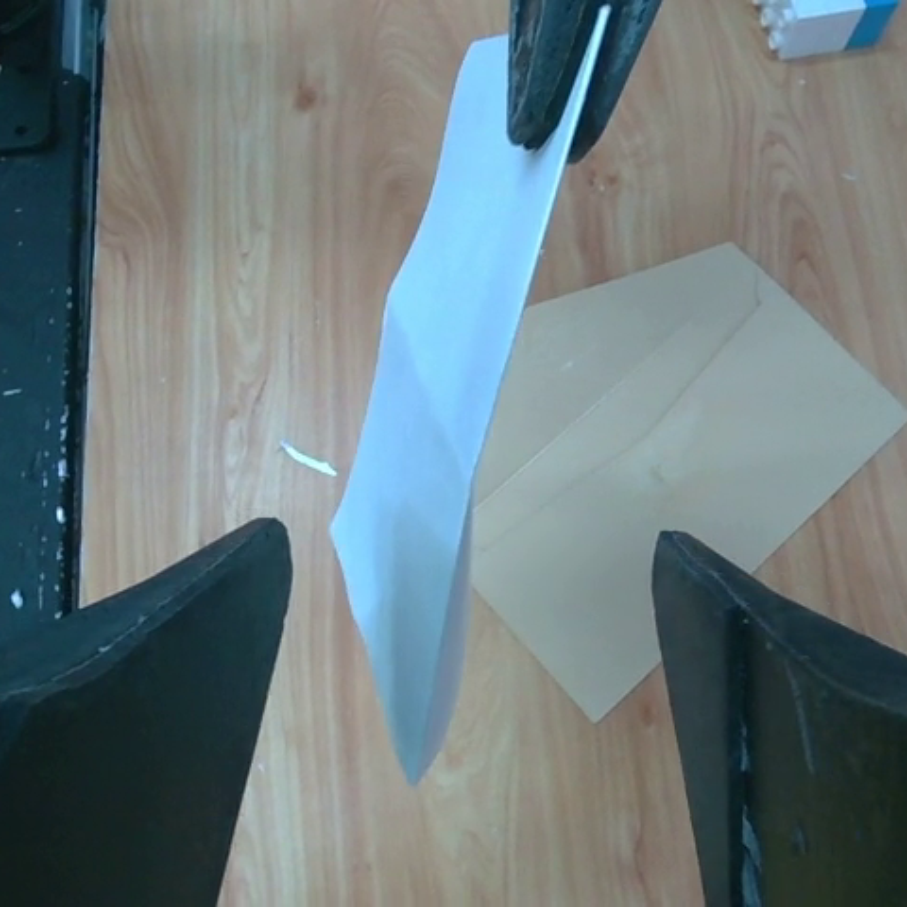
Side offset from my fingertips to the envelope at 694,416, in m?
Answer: right: 0.102
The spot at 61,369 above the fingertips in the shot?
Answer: yes
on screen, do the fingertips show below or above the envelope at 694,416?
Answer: below
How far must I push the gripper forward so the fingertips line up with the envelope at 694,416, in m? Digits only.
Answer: 0.189
